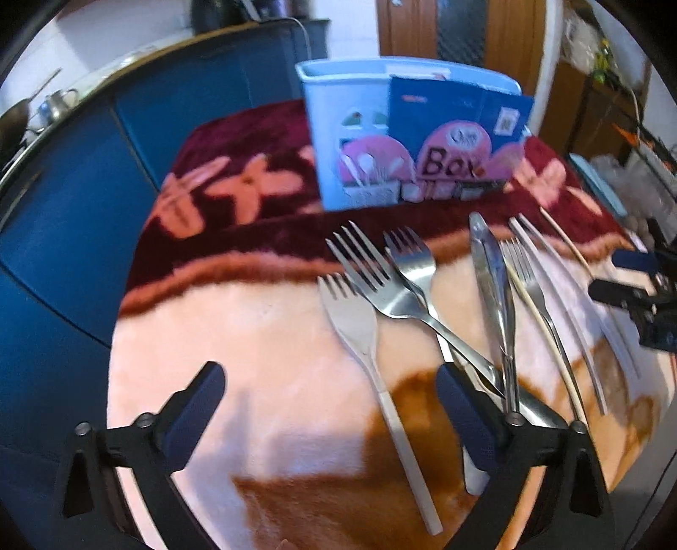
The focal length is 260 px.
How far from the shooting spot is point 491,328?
13.9 centimetres

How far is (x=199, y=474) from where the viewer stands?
0.359ft

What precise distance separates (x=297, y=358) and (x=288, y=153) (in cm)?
22.4

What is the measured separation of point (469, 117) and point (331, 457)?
0.22 m

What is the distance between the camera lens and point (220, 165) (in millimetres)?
267

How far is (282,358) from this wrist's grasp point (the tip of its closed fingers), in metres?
0.03

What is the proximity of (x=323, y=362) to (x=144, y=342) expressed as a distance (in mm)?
138

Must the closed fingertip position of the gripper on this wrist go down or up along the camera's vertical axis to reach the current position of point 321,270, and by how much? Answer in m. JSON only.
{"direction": "up", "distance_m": 0.047}

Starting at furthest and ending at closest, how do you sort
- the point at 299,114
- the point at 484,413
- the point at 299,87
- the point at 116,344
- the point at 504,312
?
the point at 299,87
the point at 299,114
the point at 116,344
the point at 504,312
the point at 484,413

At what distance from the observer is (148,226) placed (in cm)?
22.8

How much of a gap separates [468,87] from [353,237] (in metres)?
0.13

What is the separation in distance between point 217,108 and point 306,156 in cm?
60.4

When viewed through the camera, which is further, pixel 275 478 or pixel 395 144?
pixel 395 144

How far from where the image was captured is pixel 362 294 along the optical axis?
0.15m

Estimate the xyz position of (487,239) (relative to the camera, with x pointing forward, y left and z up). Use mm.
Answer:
(165, -113, 37)

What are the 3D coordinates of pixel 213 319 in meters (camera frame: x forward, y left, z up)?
(0.162, 0.080, -0.020)

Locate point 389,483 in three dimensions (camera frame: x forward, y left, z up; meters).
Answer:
(0.104, -0.029, -0.099)

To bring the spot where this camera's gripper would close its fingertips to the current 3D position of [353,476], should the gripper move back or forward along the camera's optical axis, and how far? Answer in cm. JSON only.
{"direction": "back", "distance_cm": 2.3}

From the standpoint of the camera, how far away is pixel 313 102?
0.13 meters

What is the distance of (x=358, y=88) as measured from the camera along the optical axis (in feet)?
0.38

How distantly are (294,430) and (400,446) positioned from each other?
0.06 metres

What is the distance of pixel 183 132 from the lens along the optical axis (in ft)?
1.67

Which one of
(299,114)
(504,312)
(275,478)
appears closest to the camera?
(275,478)

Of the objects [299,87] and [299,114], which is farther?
[299,87]

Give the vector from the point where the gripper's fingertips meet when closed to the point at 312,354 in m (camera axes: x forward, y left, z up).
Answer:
(0.014, 0.011, -0.002)

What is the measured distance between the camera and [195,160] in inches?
11.35
